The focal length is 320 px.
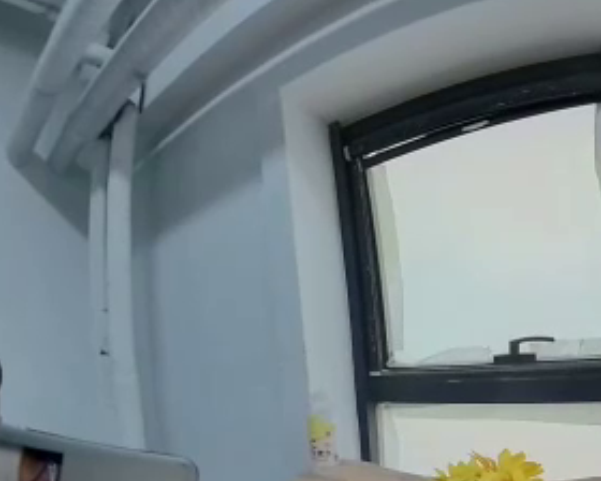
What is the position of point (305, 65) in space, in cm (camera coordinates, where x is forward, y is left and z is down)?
(93.3, -1.4, -49.6)

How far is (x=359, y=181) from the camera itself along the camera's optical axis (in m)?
1.071

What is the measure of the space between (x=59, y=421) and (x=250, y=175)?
4.143ft

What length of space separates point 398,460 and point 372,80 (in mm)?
1156

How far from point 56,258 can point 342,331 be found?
1274 mm

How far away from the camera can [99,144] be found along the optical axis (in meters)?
1.236

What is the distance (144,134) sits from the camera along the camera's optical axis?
137.7 centimetres

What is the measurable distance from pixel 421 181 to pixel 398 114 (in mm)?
226

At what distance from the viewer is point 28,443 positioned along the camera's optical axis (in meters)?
0.078

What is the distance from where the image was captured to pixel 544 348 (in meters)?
0.701

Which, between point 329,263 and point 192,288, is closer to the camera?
point 329,263

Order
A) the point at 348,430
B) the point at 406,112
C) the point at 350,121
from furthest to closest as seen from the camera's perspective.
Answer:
the point at 350,121
the point at 406,112
the point at 348,430

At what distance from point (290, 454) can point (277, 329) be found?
331 mm

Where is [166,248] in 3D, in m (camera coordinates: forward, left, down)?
(1.213, 0.506, 0.010)

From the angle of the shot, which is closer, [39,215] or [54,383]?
[54,383]

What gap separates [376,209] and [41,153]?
1.482m

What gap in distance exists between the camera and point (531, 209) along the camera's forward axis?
80.4 cm

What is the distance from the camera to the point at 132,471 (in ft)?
0.315

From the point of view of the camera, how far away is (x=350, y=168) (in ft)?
3.589

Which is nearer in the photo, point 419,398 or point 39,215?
point 419,398

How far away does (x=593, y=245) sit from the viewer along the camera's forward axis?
2.272ft

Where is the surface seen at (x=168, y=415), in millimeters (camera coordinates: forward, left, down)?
(1080, 532, 650)

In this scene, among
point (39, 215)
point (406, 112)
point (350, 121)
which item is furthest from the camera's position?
point (39, 215)
